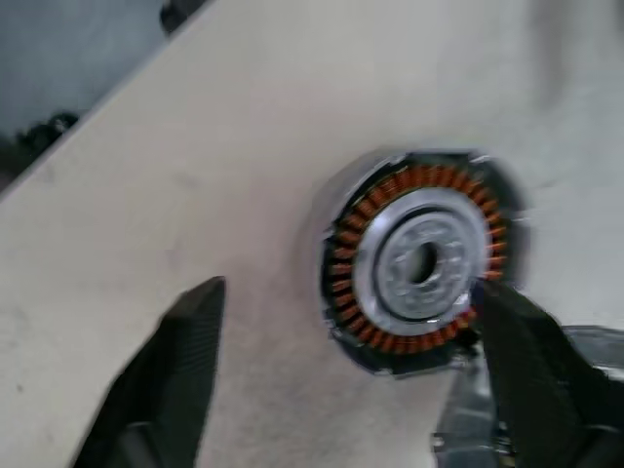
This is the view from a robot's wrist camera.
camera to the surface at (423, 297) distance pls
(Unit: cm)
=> Close to 15.4 cm.
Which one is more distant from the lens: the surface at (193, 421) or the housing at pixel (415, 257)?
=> It's the housing at pixel (415, 257).
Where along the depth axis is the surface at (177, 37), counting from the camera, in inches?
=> It's roughly 5.0 in from the lens.
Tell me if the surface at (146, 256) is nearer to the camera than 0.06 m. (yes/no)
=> no
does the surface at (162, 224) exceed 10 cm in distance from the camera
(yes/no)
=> yes
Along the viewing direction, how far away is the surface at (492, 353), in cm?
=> 9.0 cm, roughly.
